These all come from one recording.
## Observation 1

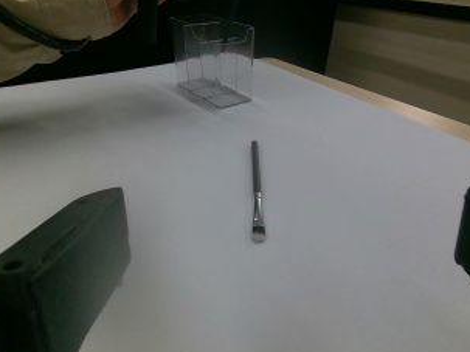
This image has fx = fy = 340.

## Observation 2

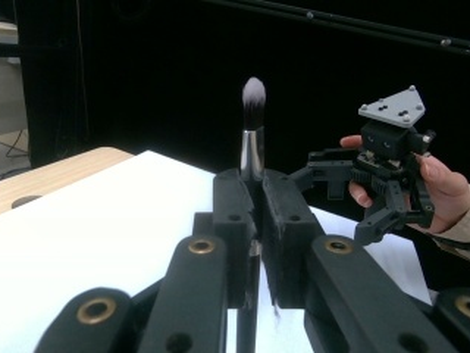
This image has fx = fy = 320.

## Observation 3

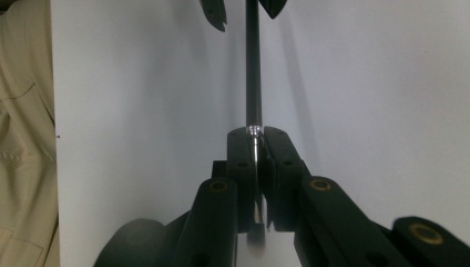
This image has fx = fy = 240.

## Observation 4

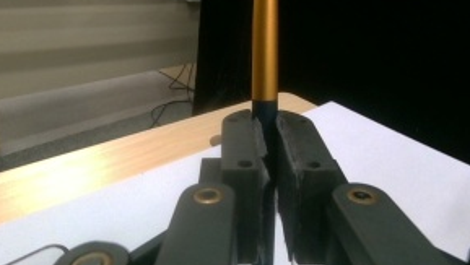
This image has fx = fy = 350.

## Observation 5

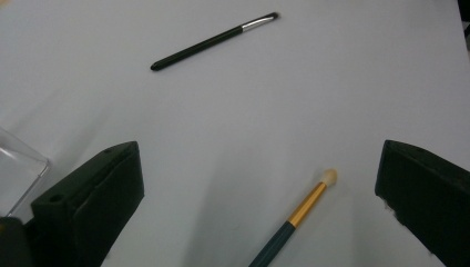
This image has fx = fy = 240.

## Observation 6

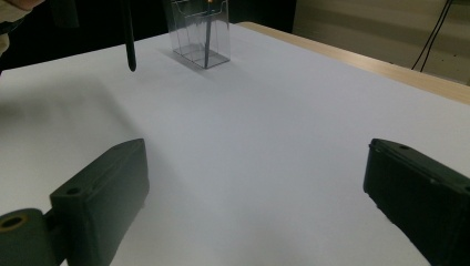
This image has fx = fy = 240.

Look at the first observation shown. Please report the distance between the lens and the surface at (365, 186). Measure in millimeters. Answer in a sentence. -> The photo places the surface at (365, 186) at a depth of 306 millimeters.
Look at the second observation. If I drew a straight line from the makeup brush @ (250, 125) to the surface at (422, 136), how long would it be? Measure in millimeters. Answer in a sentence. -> The distance of the makeup brush @ (250, 125) from the surface at (422, 136) is about 267 millimeters.
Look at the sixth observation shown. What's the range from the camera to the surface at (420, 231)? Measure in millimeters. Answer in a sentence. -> The surface at (420, 231) lies at roughly 68 millimeters from the camera.
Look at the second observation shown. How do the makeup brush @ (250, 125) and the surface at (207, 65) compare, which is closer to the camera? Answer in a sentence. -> Measured from the camera, the closer of the makeup brush @ (250, 125) and the surface at (207, 65) is the makeup brush @ (250, 125).
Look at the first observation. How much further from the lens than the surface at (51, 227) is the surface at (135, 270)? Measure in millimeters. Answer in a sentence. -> With the surface at (51, 227) set to zero depth, the surface at (135, 270) sits at 161 millimeters.
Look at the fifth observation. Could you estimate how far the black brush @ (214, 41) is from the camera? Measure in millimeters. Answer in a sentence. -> From the lens, the black brush @ (214, 41) is about 239 millimeters away.
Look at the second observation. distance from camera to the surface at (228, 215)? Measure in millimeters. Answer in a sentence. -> The range from the camera to the surface at (228, 215) is 81 millimeters.
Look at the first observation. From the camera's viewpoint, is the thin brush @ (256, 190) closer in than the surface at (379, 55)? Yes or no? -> Yes
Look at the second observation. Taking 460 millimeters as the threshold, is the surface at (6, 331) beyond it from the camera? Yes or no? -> No
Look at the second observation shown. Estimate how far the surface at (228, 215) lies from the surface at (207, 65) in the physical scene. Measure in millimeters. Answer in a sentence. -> The straight-line distance between the surface at (207, 65) and the surface at (228, 215) is 1251 millimeters.
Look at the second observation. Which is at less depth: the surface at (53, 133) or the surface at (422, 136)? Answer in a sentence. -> The nearer to the camera, of the surface at (53, 133) and the surface at (422, 136), is the surface at (422, 136).
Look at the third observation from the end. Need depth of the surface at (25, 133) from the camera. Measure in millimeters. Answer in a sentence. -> The surface at (25, 133) is at a depth of 1553 millimeters.
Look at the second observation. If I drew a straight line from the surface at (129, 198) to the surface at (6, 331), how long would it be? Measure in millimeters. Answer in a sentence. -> Measured in 3D, the distance from the surface at (129, 198) to the surface at (6, 331) is 237 millimeters.
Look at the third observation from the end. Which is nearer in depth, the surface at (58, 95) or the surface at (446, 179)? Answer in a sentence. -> In the depth comparison of the surface at (58, 95) and the surface at (446, 179), the closer one is the surface at (446, 179).
